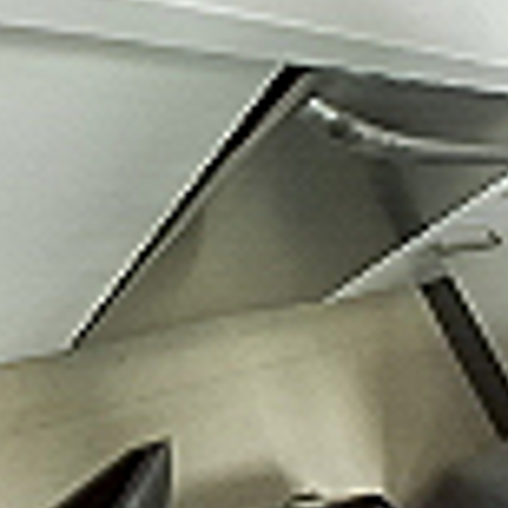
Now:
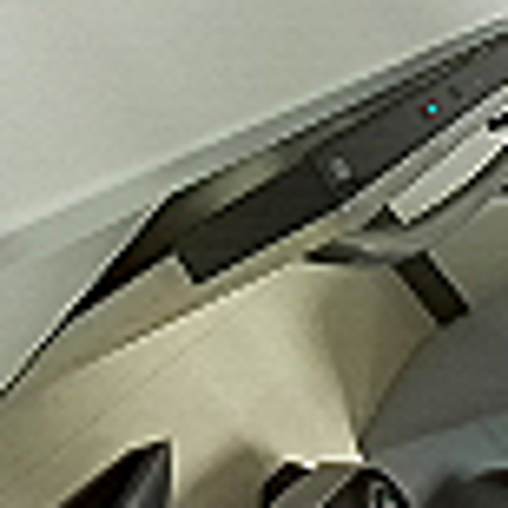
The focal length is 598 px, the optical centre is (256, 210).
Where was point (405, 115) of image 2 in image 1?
[407, 92]
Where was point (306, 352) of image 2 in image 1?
[358, 416]
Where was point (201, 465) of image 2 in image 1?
[234, 469]
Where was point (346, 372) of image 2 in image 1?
[392, 449]
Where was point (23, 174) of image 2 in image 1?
out of view
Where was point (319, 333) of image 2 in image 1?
[375, 404]
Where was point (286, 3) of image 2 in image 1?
out of view
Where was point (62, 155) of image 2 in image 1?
out of view
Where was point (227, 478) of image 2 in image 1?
[254, 491]
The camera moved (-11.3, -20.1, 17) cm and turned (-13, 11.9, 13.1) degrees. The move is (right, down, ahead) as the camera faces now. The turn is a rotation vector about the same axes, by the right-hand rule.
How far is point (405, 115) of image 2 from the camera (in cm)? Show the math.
In image 1: (407, 92)
Lens distortion: small
Without the rotation = (407, 92) rotated by (13, -11.9, -13.1) degrees = (239, -72)
Disparity in y = -72 - 115 = -187 px
Pixels from centre = -72 - 210 = -282 px
Depth = (focal length × move down - pixels from centre × move ahead) / disparity = (598 × (-20.1) - (-282) × 17) / (-187) = (-12019.8 - (-4794)) / (-187) = -7225.8 / (-187) = 38.6 cm
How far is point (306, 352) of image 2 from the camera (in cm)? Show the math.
In image 1: (358, 416)
Lens distortion: small
Without the rotation = (358, 416) rotated by (13, -11.9, -13.1) degrees = (258, 259)
Disparity in y = 259 - 352 = -93 px
Pixels from centre = 259 - 210 = 49 px
Depth = (focal length × move down - pixels from centre × move ahead) / disparity = (598 × (-20.1) - 49 × 17) / (-93) = (-12019.8 - 833) / (-93) = -12852.8 / (-93) = 138.2 cm
